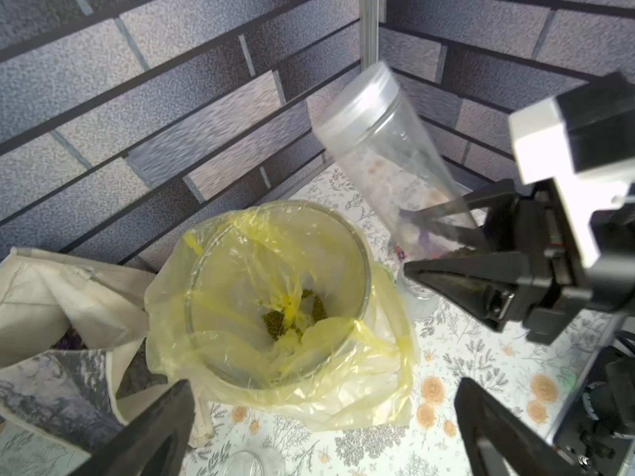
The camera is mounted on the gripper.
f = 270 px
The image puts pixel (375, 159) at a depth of 6.3 inches.
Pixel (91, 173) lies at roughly 18.8 inches from the camera.
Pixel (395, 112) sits 5.9 inches from the camera.
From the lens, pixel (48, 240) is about 19.1 inches away.
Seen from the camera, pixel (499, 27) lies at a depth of 19.2 inches.
